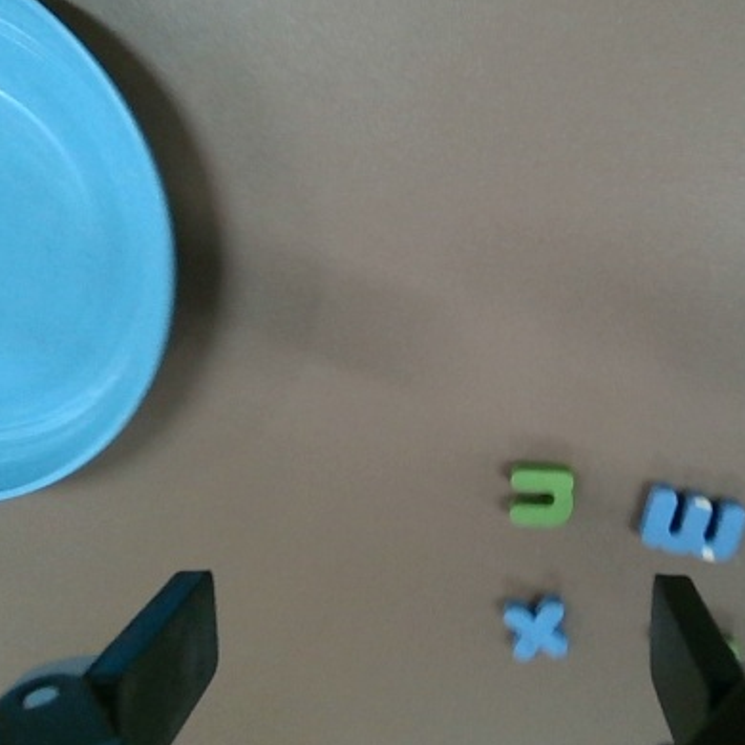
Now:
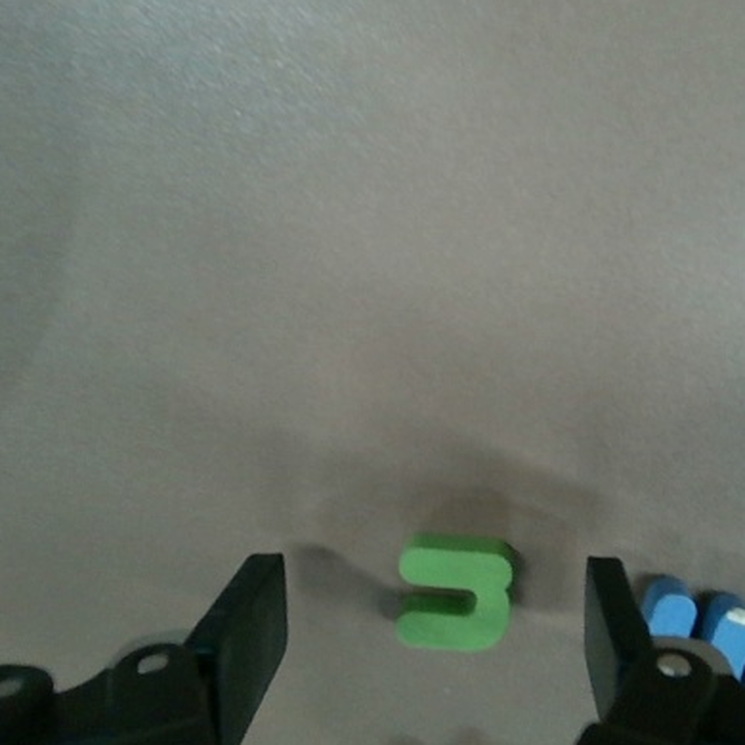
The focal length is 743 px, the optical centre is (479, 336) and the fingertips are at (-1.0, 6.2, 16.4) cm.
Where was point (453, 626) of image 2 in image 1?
[541, 513]
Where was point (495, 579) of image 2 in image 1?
[565, 486]
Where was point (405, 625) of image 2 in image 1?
[514, 513]
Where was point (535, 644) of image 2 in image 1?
[588, 521]
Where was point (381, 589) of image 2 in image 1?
[499, 492]
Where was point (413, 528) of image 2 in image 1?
[516, 459]
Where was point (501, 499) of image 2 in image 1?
[565, 442]
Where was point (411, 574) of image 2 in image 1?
[517, 485]
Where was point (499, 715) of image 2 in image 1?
[568, 562]
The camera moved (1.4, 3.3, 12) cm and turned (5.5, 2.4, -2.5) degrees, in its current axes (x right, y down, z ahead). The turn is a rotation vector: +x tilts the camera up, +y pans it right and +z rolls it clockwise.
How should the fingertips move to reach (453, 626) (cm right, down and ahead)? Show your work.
Same point in image 1: (541, 513)
Lens distortion: small
With the camera's turn undone = (541, 513) rotated by (-5.5, -2.4, 2.5) degrees = (501, 592)
Disparity in x = 501 - 453 = 48 px
Pixels from centre = 501 - 479 = 22 px
Depth = (focal length * move right - pixels from centre * move ahead) / disparity = (743 * 1.4 - 22 * 12) / 48 = (1040.2 - 264) / 48 = 776.2 / 48 = 16.2 cm
Right of the camera = (x - centre x) * depth / focal length = (453 - 479) * 16.2 / 743 = -0.6 cm
Down from the camera = (y - centre y) * depth / focal length = (626 - 336) * 16.2 / 743 = 6.3 cm
From the fingertips = (right, down, depth) - fingertips = (-0.6, 6.3, 16.2) - (-1.0, 6.2, 16.4) = (0.4, 0.1, -0.2) cm
Between the fingers? yes
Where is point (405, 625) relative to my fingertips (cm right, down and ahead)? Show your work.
Same point in image 1: (514, 513)
Lens distortion: small
With the camera's turn undone = (514, 513) rotated by (-5.5, -2.4, 2.5) degrees = (474, 591)
Disparity in x = 474 - 405 = 69 px
Pixels from centre = 474 - 479 = -5 px
Depth = (focal length * move right - pixels from centre * move ahead) / disparity = (743 * 1.4 - (-5) * 12) / 69 = (1040.2 - (-60)) / 69 = 1100.2 / 69 = 15.9 cm
Right of the camera = (x - centre x) * depth / focal length = (405 - 479) * 15.9 / 743 = -1.6 cm
Down from the camera = (y - centre y) * depth / focal length = (625 - 336) * 15.9 / 743 = 6.2 cm
From the fingertips = (right, down, depth) - fingertips = (-1.6, 6.2, 15.9) - (-1.0, 6.2, 16.4) = (-0.6, 0.0, -0.5) cm
Between the fingers? yes
